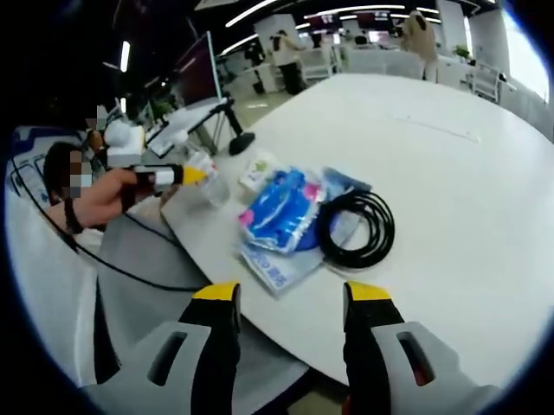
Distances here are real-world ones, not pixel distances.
Going straight from the spot at pixel x=188, y=213 to the spot at pixel x=252, y=153 covers 0.232 m.
The camera is separated from the spot at pixel x=235, y=273 by 0.258 m.
Measured from the camera, the closer of the spot at pixel x=375, y=253 and the spot at pixel x=252, y=153 is the spot at pixel x=375, y=253.
The estimated depth of the spot at pixel x=282, y=94 from the camera is 3.386 m.
